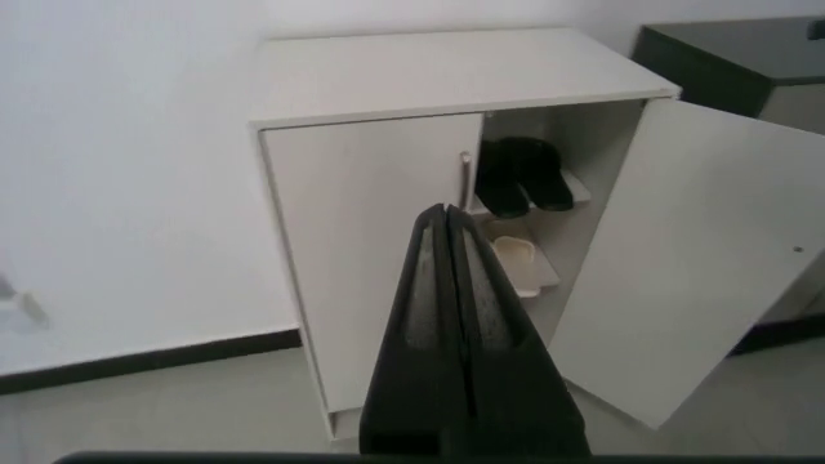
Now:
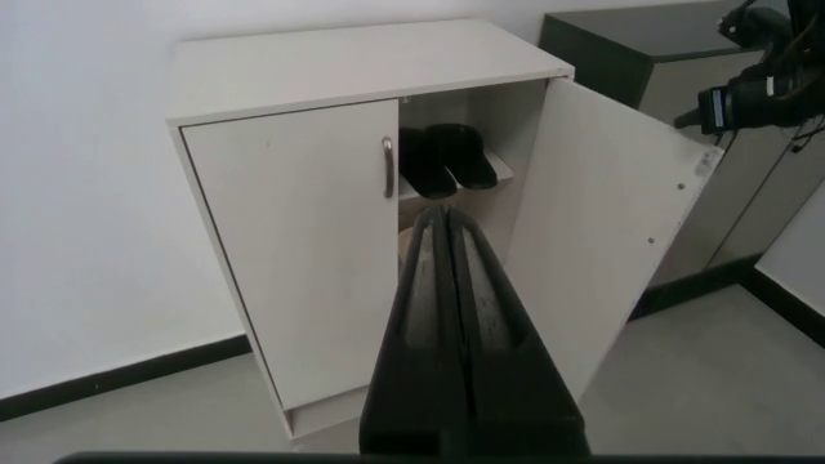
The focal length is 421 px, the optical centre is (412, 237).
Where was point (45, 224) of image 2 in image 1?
[129, 208]
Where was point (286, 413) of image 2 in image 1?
[331, 413]
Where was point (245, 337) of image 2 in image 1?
[298, 331]
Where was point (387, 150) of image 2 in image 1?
[464, 164]
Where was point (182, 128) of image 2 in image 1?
[263, 130]
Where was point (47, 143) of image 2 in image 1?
[138, 132]
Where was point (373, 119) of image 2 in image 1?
[453, 132]
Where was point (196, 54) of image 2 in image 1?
[281, 54]
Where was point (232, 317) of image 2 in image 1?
[288, 311]
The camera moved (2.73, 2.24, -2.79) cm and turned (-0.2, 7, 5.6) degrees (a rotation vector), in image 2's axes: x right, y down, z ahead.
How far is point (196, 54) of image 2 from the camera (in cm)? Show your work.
Same point in image 1: (281, 54)
Lens distortion: small
Without the rotation = (281, 54) rotated by (0.2, -7, -5.6) degrees = (203, 60)
Parallax in x = 203 - 196 = 7 px, too small to triangulate
Depth ≈ 63.8 cm
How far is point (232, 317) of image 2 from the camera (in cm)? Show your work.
Same point in image 1: (288, 311)
Lens distortion: small
Without the rotation = (288, 311) rotated by (0.2, -7, -5.6) degrees = (238, 328)
Parallax in y = 328 - 317 = 11 px
Pixels from centre = 328 - 237 = 91 px
Depth = (focal length · move down - pixels from centre · move ahead) / parallax = (421 · 2.24 - 91 · (-2.79)) / 11 = (943.04 - (-253.89)) / 11 = 1196.93 / 11 = 108.8 cm
